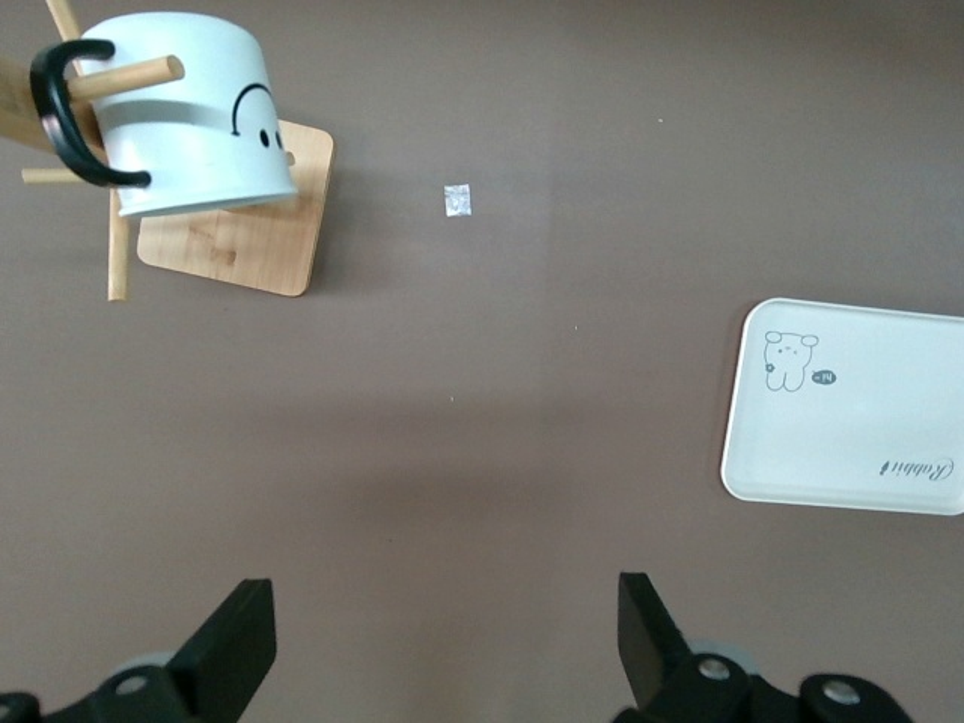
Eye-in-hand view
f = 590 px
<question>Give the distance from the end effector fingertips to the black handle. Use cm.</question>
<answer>about 26 cm</answer>
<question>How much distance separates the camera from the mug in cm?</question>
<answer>about 28 cm</answer>
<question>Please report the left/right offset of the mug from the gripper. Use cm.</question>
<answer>left by 13 cm</answer>
